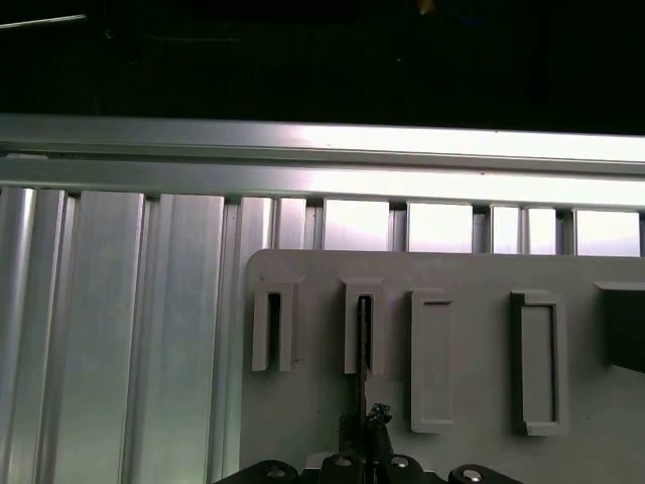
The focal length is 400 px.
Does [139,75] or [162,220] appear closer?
[162,220]

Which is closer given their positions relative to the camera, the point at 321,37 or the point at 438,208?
the point at 438,208

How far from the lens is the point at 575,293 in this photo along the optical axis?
18.0 centimetres

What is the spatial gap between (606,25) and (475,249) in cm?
114.2

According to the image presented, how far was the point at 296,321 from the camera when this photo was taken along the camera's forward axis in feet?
0.569

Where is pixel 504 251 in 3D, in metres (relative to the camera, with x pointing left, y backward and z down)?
(-0.086, -0.186, 0.002)

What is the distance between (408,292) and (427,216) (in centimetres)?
3.8

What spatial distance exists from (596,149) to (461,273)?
90 millimetres

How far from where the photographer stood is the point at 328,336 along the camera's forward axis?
178 millimetres

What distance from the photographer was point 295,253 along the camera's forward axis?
0.592ft

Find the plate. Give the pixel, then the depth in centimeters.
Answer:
[474,272], 18.0 centimeters

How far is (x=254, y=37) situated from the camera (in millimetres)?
961

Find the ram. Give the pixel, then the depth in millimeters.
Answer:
[361, 343], 157 millimeters

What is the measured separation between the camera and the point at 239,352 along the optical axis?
0.595 ft

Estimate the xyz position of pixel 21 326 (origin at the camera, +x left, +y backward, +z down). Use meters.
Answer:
(0.139, -0.183, 0.036)

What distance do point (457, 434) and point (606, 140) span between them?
15.4 cm

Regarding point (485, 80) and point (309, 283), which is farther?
point (485, 80)

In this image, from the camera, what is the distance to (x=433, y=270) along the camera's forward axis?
180mm

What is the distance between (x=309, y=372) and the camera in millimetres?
177

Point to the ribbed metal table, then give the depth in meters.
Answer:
(121, 303), 0.184 meters
